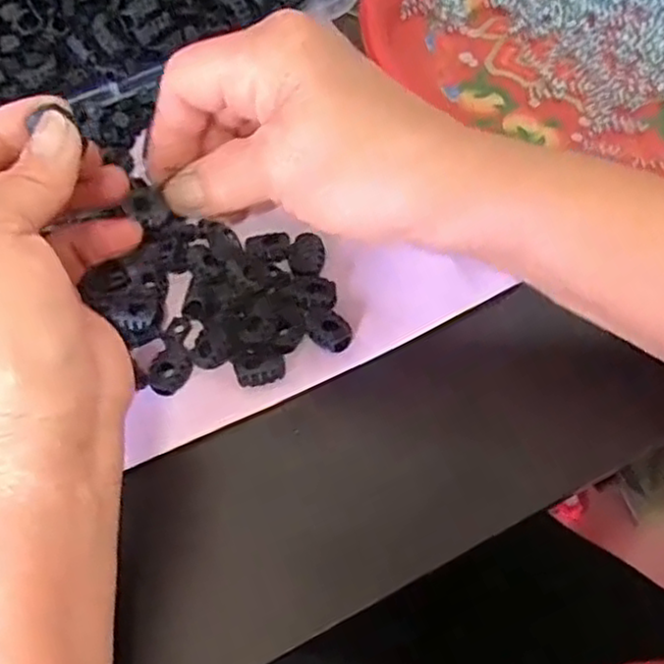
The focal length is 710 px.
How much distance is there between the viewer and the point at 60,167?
0.800 feet

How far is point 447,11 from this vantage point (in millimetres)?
413

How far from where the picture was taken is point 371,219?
24.1cm

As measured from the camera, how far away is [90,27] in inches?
14.25

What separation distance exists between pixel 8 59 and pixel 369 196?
0.233m

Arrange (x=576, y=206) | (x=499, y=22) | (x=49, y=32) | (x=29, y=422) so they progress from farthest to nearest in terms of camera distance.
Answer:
1. (x=499, y=22)
2. (x=49, y=32)
3. (x=576, y=206)
4. (x=29, y=422)

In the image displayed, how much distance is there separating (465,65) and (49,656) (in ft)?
1.132

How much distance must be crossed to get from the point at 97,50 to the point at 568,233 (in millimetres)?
262

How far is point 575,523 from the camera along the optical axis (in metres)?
0.995

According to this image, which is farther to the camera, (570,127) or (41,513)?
(570,127)

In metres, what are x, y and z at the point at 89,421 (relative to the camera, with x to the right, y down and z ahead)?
(-0.076, 0.028, 0.223)

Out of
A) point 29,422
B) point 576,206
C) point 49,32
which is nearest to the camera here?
point 29,422

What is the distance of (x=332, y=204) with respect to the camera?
238 millimetres

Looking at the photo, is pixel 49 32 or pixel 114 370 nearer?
pixel 114 370

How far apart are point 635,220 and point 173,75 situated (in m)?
0.165

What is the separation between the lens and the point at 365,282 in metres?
0.328

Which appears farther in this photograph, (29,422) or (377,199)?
(377,199)

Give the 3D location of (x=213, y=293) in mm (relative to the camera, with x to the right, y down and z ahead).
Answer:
(-55, -18, 332)

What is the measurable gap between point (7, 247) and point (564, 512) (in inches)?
36.83

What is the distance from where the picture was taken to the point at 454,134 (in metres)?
0.235

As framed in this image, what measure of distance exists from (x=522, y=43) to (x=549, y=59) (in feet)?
0.062

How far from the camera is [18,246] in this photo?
0.218 metres

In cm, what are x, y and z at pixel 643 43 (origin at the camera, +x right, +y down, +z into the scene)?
(17.1, -15.8, 39.0)
